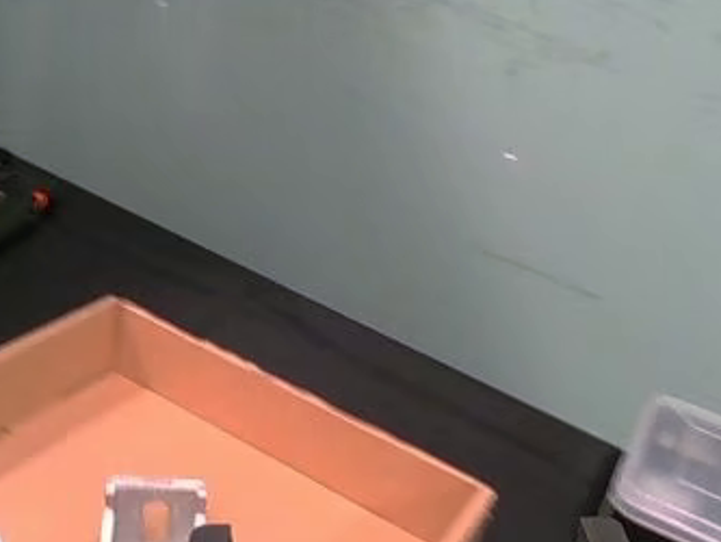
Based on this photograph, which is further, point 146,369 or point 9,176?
point 9,176

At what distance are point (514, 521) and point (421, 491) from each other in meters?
0.058

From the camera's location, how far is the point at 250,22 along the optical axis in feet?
2.696

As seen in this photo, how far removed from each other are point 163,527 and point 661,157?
1.602ft

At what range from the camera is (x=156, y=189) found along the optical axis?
3.158ft

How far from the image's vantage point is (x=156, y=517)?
336mm

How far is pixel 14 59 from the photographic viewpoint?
1.024 meters

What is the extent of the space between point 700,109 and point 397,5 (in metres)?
0.267

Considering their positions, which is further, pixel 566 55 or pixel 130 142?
pixel 130 142

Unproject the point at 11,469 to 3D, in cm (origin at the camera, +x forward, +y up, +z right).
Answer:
(35.1, -8.2, -14.4)

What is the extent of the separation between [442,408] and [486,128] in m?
0.343

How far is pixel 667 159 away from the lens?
25.92 inches

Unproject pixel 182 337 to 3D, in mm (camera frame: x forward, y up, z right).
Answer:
(397, -31, -83)

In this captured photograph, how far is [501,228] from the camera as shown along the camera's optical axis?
75.1 centimetres

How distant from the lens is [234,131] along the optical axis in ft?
2.870

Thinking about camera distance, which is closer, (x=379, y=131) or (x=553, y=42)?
(x=553, y=42)

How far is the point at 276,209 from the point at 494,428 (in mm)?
483

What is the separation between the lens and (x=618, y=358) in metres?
0.734

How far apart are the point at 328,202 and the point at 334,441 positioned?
48.9 cm

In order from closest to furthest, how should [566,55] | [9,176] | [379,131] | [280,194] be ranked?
[9,176] < [566,55] < [379,131] < [280,194]

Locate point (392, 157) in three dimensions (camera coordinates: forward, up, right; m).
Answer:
(0.785, 0.105, 0.030)

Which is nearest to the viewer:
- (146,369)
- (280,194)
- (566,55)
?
(146,369)

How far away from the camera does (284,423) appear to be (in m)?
0.382
